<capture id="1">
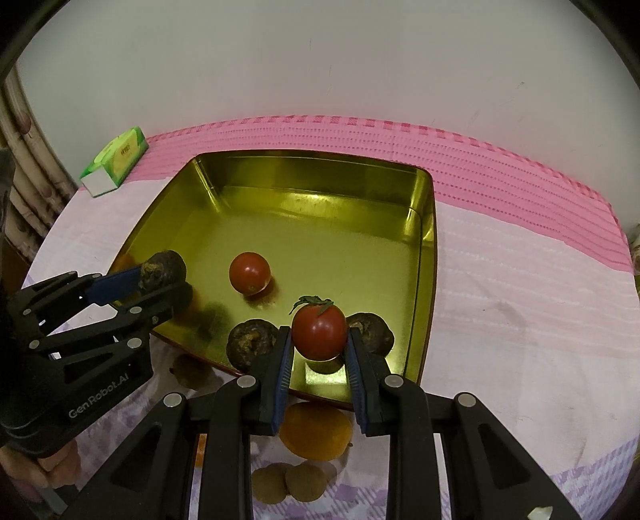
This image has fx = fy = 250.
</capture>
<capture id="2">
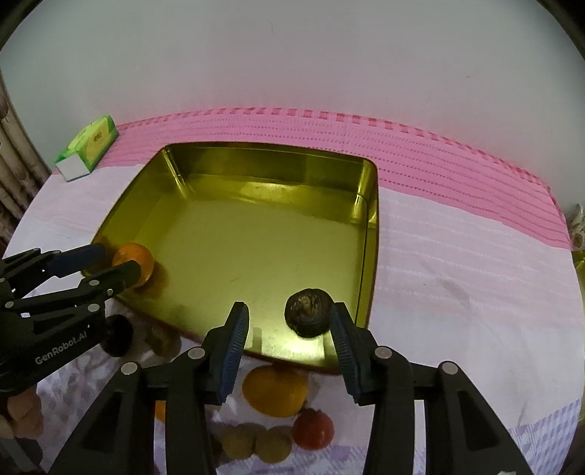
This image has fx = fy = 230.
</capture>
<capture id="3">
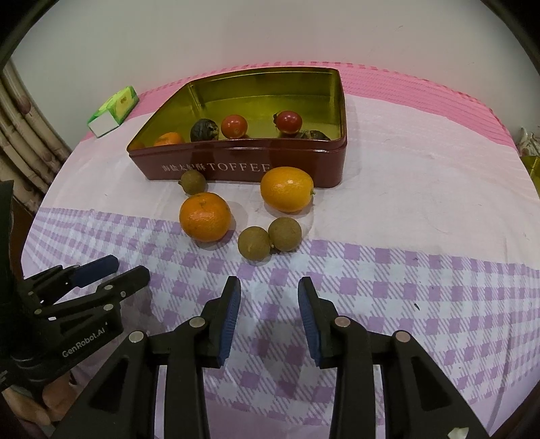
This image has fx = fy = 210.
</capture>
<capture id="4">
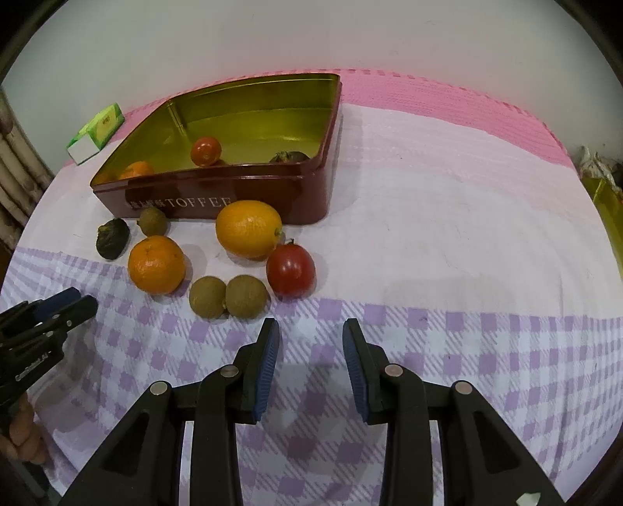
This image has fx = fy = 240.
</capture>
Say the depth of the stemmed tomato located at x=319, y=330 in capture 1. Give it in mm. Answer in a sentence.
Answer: It's about 106 mm away.
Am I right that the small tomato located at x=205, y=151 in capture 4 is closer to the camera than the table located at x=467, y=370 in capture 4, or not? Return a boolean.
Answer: False
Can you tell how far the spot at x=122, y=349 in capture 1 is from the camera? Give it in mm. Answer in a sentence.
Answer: Its depth is about 72 mm.
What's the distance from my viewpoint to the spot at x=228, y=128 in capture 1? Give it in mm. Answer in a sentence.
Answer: Its depth is about 341 mm.
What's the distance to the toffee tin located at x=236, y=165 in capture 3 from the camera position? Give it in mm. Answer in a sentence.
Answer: I'd estimate 175 mm.
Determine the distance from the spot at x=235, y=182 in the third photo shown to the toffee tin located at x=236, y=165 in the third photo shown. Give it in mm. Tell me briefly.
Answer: Somewhere around 24 mm.
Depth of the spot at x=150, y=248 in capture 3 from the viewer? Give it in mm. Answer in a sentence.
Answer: I'd estimate 178 mm.
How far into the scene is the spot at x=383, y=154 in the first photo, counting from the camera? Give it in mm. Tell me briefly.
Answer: 263 mm from the camera.
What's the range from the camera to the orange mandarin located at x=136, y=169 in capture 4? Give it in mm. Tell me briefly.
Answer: Depth: 178 mm.
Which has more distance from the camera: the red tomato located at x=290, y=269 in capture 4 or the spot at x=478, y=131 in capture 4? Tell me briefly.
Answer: The spot at x=478, y=131 in capture 4, by depth.
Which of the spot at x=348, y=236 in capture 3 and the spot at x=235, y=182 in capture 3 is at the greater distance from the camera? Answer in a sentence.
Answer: That would be the spot at x=235, y=182 in capture 3.
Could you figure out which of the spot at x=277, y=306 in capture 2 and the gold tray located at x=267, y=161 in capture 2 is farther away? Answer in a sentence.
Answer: The gold tray located at x=267, y=161 in capture 2 is deeper.
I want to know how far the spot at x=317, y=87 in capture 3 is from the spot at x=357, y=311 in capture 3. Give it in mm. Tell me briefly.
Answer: Estimated: 278 mm.
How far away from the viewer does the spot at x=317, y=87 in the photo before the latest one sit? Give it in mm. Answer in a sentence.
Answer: That's 236 mm.
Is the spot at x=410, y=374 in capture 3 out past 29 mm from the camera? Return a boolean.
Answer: True
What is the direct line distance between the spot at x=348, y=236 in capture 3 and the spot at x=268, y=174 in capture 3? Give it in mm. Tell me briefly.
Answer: Straight line: 77 mm.
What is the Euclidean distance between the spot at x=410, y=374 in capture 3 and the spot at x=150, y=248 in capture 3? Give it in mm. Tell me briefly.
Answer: Estimated: 212 mm.
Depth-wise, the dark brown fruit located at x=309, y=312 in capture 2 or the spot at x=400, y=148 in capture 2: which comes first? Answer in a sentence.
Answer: The dark brown fruit located at x=309, y=312 in capture 2 is closest.
